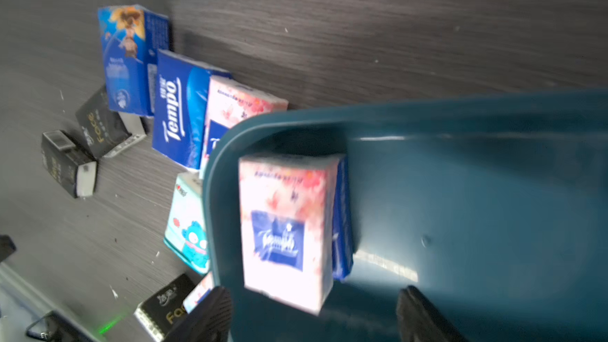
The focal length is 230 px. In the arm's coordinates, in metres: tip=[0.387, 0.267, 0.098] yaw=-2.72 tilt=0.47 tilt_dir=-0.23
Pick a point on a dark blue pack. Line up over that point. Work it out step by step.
Dark blue pack: at (342, 223)
Where the gripper would land: (364, 218)
Gap right in the image ≈ -0.010 m
Gap up in the image ≈ 0.005 m, after correcting for the viewing angle (in raw pixels, the point is below the landing spot)
Image right, in the arm's axes = (cos(yaw), sin(yaw)) = (cos(-2.72), sin(-2.72)) = (-0.912, -0.409)
Image up, in the arm's axes = (-sin(yaw), cos(yaw)) = (0.409, -0.912)
Move = gap right × image right + gap up × image up = -0.010 × (-0.912, -0.409) + 0.005 × (0.409, -0.912) = (0.011, 0.000) m
New position = tip + move = (0.387, 0.267) + (0.011, 0.000) = (0.398, 0.267) m
Distance to move = √(0.011² + 0.000²) = 0.011 m
Lined up already (within 0.02 m)? 0.011 < 0.02, so yes
